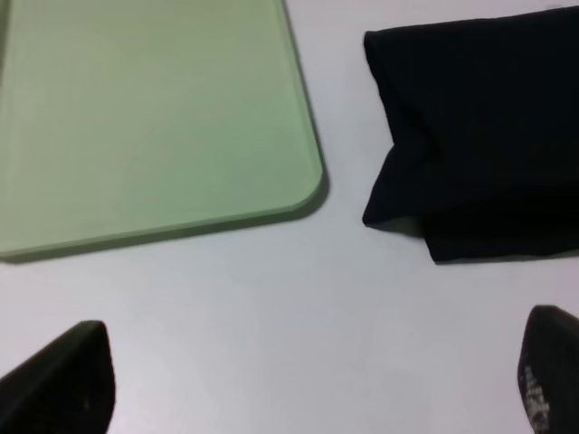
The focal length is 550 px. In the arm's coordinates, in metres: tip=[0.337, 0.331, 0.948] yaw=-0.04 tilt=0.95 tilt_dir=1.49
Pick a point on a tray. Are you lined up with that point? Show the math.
Tray: pixel (137, 118)
Where the gripper would land if lowered straight down: below the picture
Offset right in the picture: about -0.119 m
Offset up in the picture: about 0.267 m
Picture right, in the arm's axes = (cos(yaw), sin(yaw)) = (cos(-0.04), sin(-0.04)) = (0.999, -0.040)
Picture up, in the arm's axes = (-sin(yaw), cos(yaw)) = (0.040, 0.999)
Move = offset right * picture right + offset up * picture up = -0.119 * (0.999, -0.040) + 0.267 * (0.040, 0.999) = (-0.108, 0.271) m
Target = tip + move = (0.337, 0.331) + (-0.108, 0.271) = (0.229, 0.602) m
Length of the move = sqrt((-0.108)^2 + 0.271^2) = 0.292 m
Lined up (within 0.02 m)? 0.292 >= 0.02, so no
